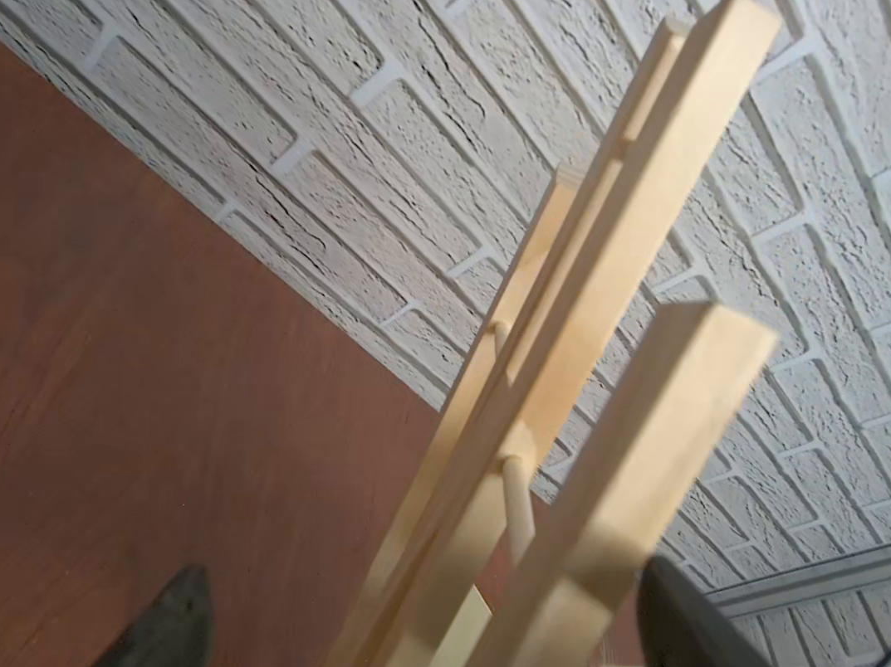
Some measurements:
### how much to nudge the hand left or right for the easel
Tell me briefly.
Just about 3.3 centimeters to the right.

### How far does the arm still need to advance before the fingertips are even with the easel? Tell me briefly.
Around 3.8 centimeters to go.

